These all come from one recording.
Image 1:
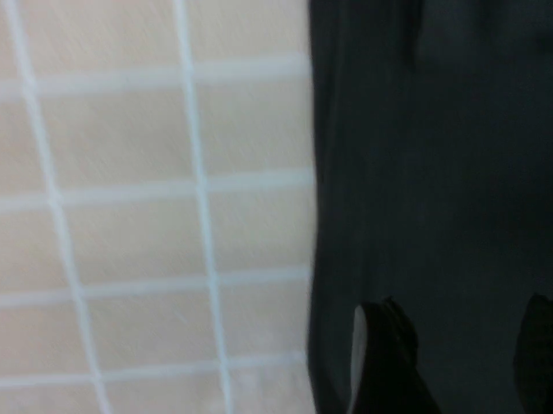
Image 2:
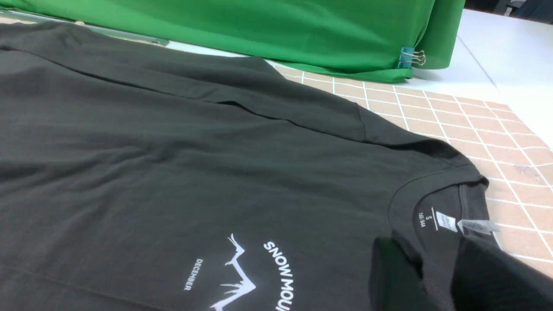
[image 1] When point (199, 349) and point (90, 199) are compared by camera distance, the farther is point (199, 349).
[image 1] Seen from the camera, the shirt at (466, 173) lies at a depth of 171 mm.
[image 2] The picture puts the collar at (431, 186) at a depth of 401 mm.
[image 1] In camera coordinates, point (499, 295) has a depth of 191 mm.
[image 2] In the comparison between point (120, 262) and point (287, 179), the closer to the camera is point (120, 262).
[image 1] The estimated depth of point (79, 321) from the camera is 187 mm.
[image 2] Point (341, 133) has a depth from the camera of 465 mm.
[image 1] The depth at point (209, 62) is 153 mm.
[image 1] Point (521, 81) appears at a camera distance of 160 mm.
